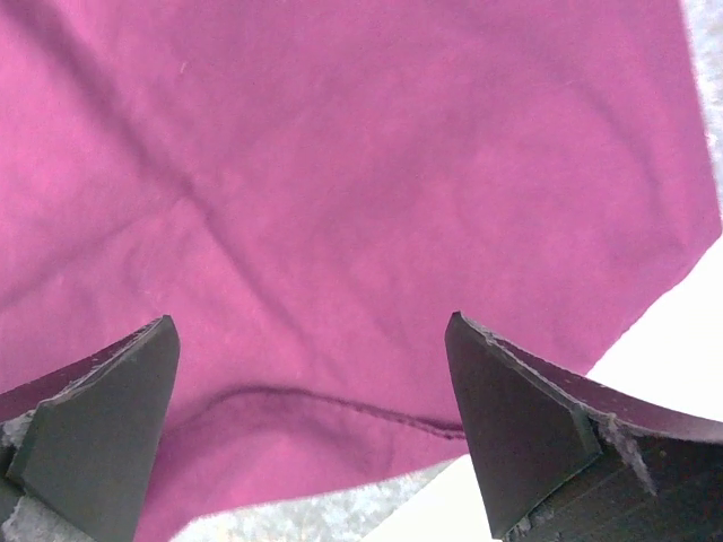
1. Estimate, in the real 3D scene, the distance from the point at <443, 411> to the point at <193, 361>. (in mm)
177 mm
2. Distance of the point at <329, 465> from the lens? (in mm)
305 mm
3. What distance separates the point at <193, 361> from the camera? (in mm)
267 mm
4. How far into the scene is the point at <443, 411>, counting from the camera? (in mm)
347 mm
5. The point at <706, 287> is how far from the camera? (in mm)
426 mm
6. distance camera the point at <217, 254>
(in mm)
253 mm
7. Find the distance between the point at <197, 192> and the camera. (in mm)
238 mm
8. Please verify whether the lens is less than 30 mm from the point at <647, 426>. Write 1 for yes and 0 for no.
0
